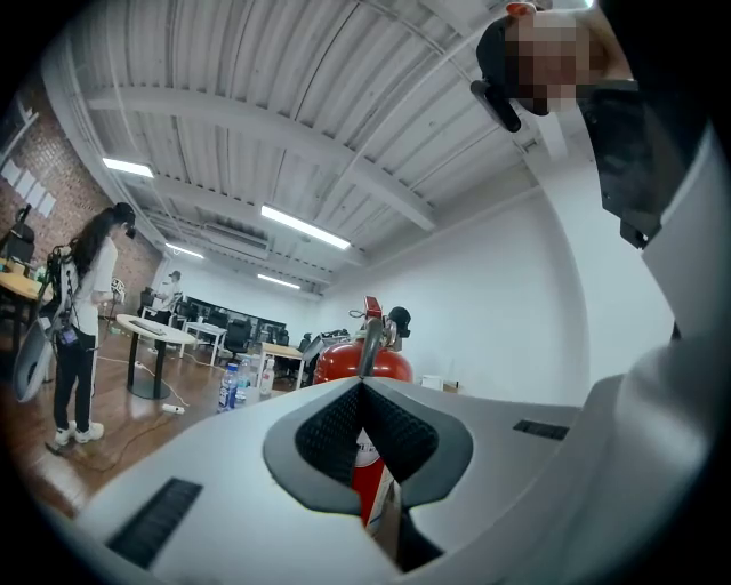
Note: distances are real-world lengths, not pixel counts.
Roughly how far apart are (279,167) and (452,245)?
248.2cm

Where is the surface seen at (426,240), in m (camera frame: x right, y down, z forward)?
(0.904, -0.750, 2.373)

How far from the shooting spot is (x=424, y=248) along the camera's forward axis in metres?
2.452

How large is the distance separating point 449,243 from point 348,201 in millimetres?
1558

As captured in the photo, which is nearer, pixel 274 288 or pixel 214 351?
pixel 214 351

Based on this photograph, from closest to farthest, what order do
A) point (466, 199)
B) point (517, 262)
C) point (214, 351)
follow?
point (517, 262) < point (466, 199) < point (214, 351)

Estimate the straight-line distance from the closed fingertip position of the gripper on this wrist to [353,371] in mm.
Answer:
72

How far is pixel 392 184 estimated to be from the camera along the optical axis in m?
1.803

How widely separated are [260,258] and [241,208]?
1.918 metres

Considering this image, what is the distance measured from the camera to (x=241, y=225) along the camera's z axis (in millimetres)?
3130

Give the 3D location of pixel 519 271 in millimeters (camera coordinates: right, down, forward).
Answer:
(1516, -202, 1352)

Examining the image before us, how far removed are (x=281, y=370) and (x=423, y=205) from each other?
15.451ft

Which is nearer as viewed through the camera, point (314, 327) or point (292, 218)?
point (292, 218)

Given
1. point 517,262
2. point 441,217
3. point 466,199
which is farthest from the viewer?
point 441,217

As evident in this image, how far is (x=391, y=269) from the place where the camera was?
118.09 inches

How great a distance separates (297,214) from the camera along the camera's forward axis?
271.9cm

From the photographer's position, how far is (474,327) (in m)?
1.634

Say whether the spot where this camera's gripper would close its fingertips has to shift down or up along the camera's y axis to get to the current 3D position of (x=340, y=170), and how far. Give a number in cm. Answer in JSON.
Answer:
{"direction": "up", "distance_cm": 131.8}

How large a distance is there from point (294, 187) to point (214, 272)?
4.028 metres

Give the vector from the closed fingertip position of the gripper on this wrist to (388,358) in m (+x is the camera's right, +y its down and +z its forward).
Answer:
(0.020, 0.024, 0.081)

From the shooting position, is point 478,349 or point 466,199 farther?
point 466,199

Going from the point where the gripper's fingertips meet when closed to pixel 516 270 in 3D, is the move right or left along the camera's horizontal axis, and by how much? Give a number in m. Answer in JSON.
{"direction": "right", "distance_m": 1.498}

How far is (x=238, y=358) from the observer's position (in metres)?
3.776

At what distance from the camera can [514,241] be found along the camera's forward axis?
4.648ft

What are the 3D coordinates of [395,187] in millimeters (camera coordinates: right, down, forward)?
(366, -1221, 1824)

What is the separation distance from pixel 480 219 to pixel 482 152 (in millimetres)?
778

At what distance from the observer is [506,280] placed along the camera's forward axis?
1445 millimetres
